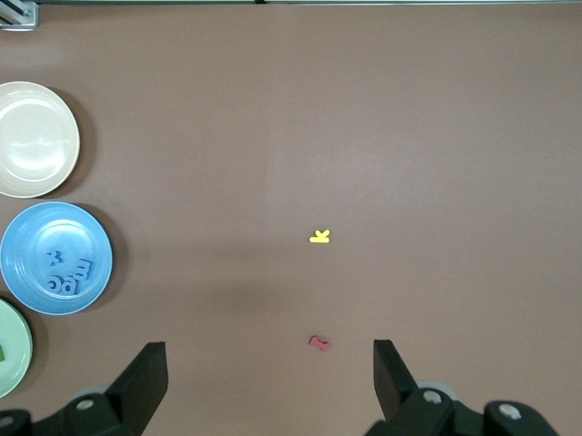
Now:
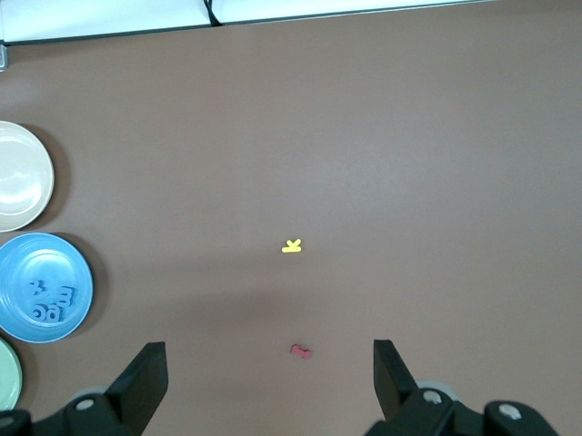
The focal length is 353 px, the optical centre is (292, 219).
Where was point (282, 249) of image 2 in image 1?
[310, 239]
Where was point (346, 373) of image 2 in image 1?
[363, 368]
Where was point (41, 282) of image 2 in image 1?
[58, 252]
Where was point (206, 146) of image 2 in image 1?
[241, 127]
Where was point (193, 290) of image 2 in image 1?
[215, 273]
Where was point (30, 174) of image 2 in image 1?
[53, 141]
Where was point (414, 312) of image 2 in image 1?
[436, 313]
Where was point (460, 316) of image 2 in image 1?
[482, 320]
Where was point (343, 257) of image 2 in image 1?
[370, 252]
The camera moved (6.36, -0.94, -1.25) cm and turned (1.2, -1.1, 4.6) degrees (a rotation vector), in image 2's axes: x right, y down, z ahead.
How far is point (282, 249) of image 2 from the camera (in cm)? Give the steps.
Same point in image 1: (310, 239)
Lens distortion: small
Corrected for the turn = (310, 239) rotated by (-1.2, 1.1, -4.6) degrees = (319, 245)
Shift in x = 319 − 282 = 37 px
Pixels from centre = 319 − 292 = 27 px
Depth = (focal length × move right − pixels from centre × move ahead) ÷ shift = (353 × 6.36 − 27 × (-1.25)) ÷ 37 = (2245.08 − (-33.75)) ÷ 37 = 2278.83 ÷ 37 = 61.6 cm
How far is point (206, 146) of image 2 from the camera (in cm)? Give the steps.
Same point in image 1: (241, 127)
Lens distortion: small
Corrected for the turn = (241, 127) rotated by (-1.2, 1.1, -4.6) degrees = (241, 139)
Shift in x = 241 − 206 = 35 px
Pixels from centre = 241 − 292 = -51 px
Depth = (focal length × move right − pixels from centre × move ahead) ÷ shift = (353 × 6.36 − (-51) × (-1.25)) ÷ 35 = (2245.08 − 63.75) ÷ 35 = 2181.33 ÷ 35 = 62.3 cm
